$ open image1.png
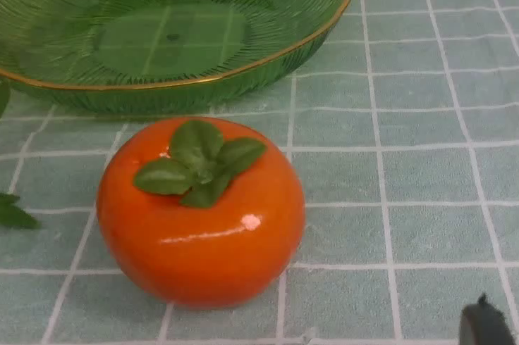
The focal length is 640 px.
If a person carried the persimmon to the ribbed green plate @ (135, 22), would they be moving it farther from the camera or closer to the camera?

farther

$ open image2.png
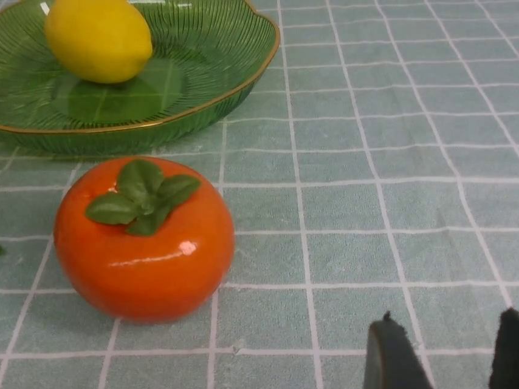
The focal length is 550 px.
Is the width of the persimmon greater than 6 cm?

Yep

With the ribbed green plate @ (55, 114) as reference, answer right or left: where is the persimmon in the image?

right

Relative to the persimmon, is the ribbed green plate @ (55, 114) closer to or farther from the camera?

farther

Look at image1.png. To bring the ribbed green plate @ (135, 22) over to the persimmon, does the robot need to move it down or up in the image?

down

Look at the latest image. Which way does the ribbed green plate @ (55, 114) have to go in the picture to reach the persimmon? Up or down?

down

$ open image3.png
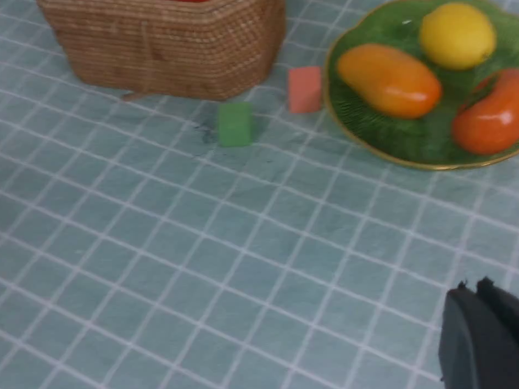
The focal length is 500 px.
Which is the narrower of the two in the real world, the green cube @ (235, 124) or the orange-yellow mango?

green cube

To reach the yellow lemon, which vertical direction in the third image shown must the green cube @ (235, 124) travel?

up

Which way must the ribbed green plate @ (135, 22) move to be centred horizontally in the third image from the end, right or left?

right

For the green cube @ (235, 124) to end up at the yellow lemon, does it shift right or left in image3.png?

right

